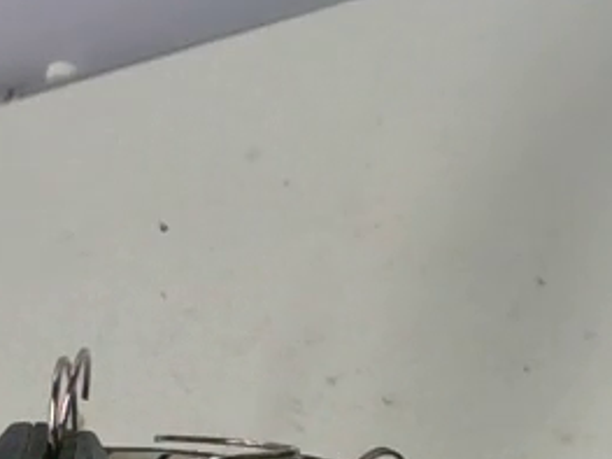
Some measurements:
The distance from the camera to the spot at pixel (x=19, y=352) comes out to sixty-two centimetres.
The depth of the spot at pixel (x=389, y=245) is fifty-six centimetres.
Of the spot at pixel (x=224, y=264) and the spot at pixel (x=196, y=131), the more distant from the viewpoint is the spot at pixel (x=196, y=131).
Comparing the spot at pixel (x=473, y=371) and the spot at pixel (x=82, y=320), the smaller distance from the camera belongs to the spot at pixel (x=473, y=371).
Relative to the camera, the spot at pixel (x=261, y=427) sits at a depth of forty-nine centimetres.
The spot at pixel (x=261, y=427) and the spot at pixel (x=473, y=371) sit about ten centimetres from each other.
